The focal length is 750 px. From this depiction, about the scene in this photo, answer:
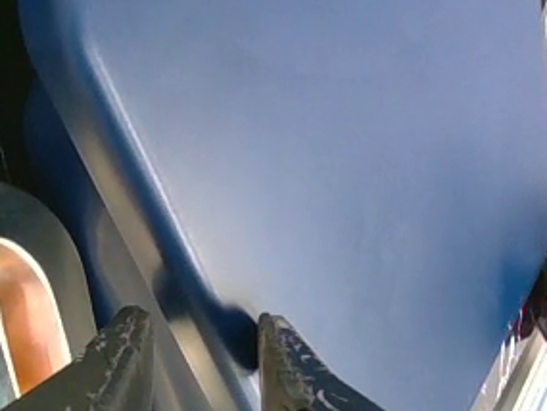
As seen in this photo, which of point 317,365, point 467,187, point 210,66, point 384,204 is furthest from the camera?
point 467,187

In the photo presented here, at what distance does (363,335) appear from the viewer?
182mm

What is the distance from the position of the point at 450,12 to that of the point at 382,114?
4.4 cm

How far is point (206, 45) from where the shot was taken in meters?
0.13

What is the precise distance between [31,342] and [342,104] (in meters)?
0.09

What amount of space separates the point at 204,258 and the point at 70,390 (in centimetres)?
4.4

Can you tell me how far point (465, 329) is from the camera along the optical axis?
23.4 cm

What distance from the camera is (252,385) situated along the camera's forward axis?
0.478 ft

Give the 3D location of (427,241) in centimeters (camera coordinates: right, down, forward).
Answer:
(4.1, 1.0, 20.7)

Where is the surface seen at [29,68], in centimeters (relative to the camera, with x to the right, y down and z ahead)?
(-5.7, -3.2, 17.1)

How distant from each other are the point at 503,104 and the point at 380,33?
0.271 ft

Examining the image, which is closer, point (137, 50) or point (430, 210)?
point (137, 50)

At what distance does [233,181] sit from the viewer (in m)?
0.14

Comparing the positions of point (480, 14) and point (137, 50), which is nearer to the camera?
point (137, 50)

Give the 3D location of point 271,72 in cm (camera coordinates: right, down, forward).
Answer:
(-0.1, -2.6, 14.7)

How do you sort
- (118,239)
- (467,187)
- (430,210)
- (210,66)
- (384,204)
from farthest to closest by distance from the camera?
(467,187) > (430,210) > (384,204) > (118,239) > (210,66)

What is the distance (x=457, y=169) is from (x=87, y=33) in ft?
0.44

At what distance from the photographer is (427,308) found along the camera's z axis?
0.21 m

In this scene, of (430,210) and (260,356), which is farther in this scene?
(430,210)

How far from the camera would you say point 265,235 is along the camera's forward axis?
0.15 meters

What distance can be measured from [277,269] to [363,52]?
55mm

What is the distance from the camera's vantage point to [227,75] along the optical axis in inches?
5.41

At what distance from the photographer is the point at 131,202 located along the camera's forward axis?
0.13m
